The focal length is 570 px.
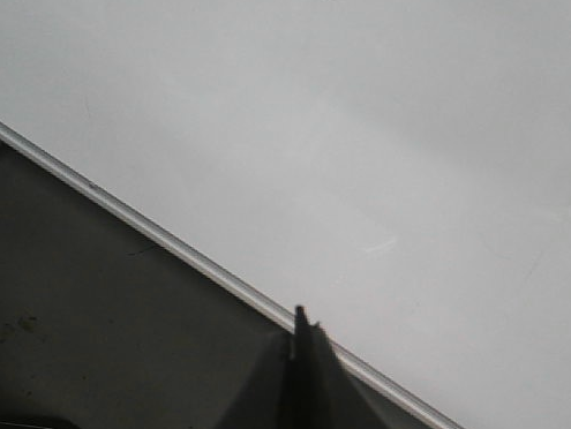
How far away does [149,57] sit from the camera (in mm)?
447

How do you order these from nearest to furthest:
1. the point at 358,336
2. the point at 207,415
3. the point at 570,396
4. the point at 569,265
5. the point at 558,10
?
1. the point at 558,10
2. the point at 569,265
3. the point at 570,396
4. the point at 358,336
5. the point at 207,415

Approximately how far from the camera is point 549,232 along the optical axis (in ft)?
1.197

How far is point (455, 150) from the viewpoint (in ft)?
1.217

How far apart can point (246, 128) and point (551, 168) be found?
214mm

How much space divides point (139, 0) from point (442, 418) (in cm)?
40.2

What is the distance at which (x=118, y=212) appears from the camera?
521 mm

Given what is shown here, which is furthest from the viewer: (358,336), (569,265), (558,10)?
(358,336)

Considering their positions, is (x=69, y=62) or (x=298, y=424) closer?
(x=298, y=424)

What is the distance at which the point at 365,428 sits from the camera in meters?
0.077

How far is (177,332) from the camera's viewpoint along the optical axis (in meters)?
1.155

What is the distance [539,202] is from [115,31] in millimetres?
336

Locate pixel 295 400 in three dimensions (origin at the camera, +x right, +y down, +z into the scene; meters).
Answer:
(0.002, 0.029, 0.088)

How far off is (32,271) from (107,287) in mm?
160

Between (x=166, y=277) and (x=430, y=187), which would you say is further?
(x=166, y=277)

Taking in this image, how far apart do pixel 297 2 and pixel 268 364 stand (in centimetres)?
32.9

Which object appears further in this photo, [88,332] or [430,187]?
[88,332]

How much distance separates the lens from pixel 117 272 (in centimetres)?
119.4

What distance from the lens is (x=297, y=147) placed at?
1.379 ft

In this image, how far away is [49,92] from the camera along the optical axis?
50.7 cm

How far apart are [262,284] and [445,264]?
0.525ft

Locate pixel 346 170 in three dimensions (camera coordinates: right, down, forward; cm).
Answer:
(4.4, -3.2, 41.0)

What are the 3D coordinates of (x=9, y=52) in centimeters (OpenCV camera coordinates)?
(-24.2, -14.2, 50.7)
